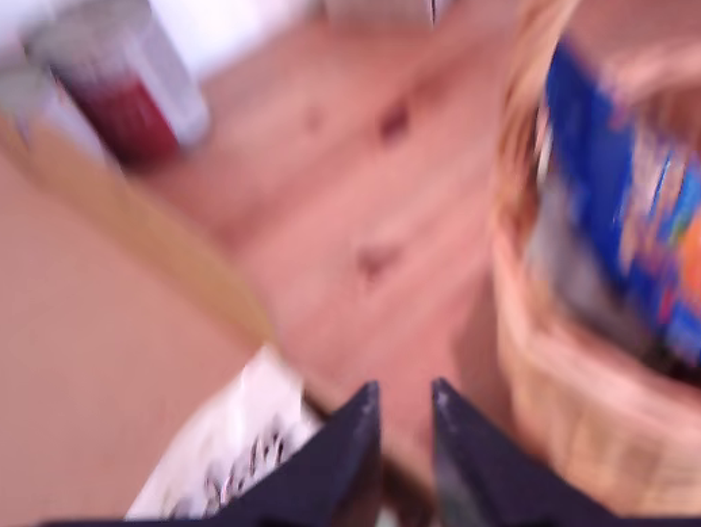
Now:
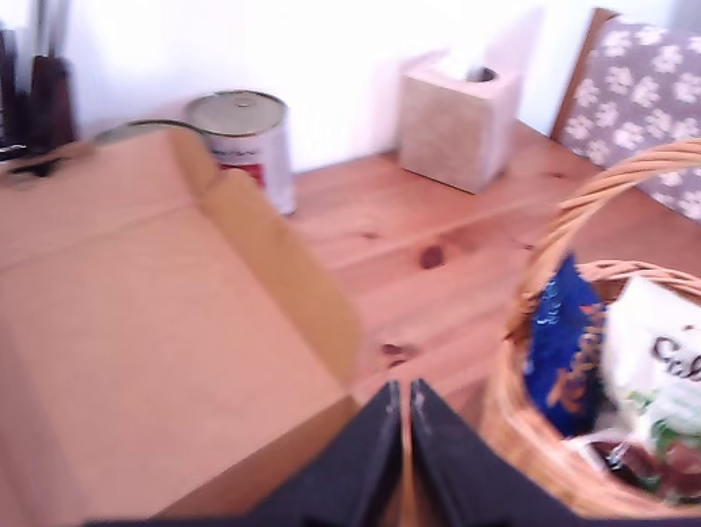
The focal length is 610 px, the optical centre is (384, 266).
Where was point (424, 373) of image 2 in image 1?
[415, 282]
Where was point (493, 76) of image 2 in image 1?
out of view
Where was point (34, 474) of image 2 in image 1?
out of view
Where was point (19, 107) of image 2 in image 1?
out of view
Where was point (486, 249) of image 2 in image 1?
[460, 94]
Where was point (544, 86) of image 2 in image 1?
out of view
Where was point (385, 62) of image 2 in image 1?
out of view
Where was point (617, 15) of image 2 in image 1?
out of view
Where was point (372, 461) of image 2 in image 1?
on the gripper
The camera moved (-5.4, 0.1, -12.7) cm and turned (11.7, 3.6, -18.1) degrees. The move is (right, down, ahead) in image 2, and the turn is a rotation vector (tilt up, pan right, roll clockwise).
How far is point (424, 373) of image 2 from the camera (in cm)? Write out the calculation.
In image 1: (415, 282)
Lens distortion: small
Without the rotation = (415, 282) rotated by (-11.7, -3.6, 18.1) degrees = (351, 410)
Parallax in x = 351 - 424 = -73 px
Pixels from centre = 351 - 384 = -33 px
Depth = (focal length × move right - pixels from centre × move ahead) / parallax = (610 × (-5.4) - (-33) × (-12.7)) / (-73) = (-3294 - 419.1) / (-73) = -3713.1 / (-73) = 50.9 cm
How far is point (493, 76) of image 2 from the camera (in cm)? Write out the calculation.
In image 1: out of view, so can't triangulate
Depth ≈ 71.3 cm
